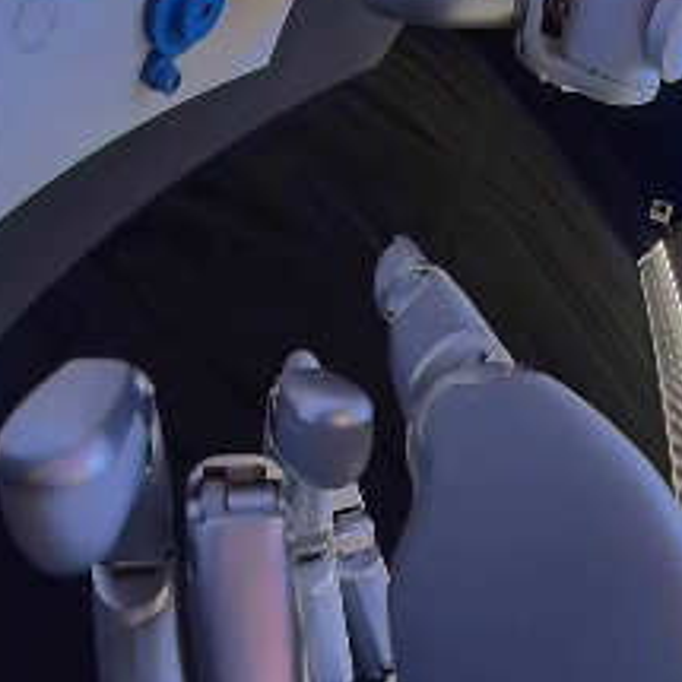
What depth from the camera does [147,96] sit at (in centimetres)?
27.4

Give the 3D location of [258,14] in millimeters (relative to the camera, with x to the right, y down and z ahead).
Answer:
(-74, -215, 324)

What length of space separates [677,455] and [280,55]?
209.0 cm

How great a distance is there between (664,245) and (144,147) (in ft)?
10.886

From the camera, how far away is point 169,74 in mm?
252

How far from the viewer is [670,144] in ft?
7.640

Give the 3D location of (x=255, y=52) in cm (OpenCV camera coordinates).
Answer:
(-8.2, -20.8, 36.3)

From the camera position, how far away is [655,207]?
8.271 ft

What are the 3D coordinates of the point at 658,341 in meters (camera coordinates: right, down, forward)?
(1.920, -0.069, 2.163)

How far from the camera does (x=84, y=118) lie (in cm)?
23.0

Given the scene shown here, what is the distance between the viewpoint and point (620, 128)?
2468 mm

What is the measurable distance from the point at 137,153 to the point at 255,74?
14.9 cm

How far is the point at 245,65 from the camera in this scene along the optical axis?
0.364 metres

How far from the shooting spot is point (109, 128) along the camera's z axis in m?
0.258

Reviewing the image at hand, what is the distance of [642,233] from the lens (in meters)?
2.621
